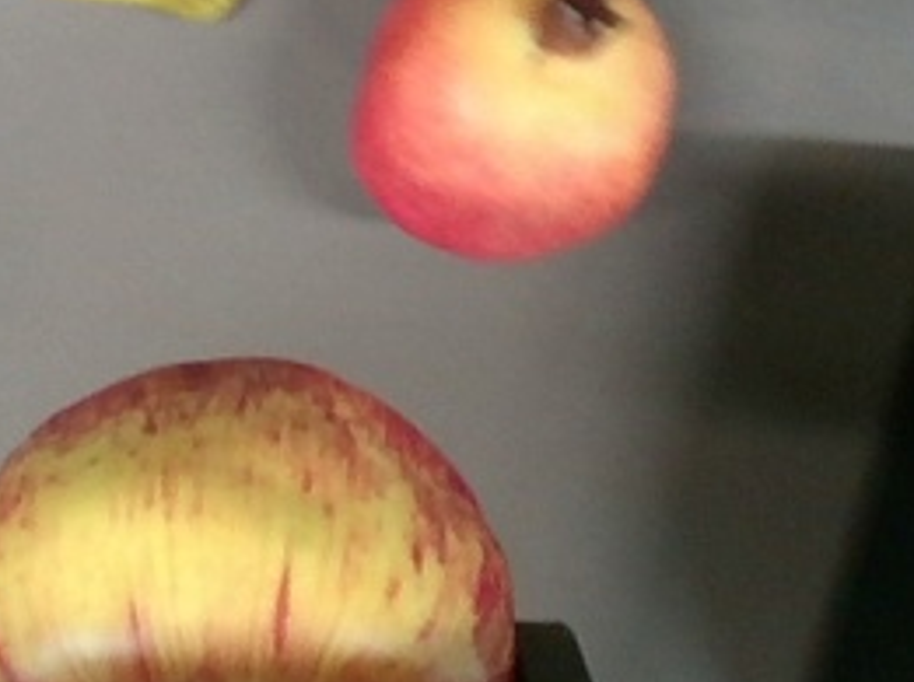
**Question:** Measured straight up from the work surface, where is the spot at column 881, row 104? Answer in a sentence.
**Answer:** The spot at column 881, row 104 is 0.0 centimeters above the work surface.

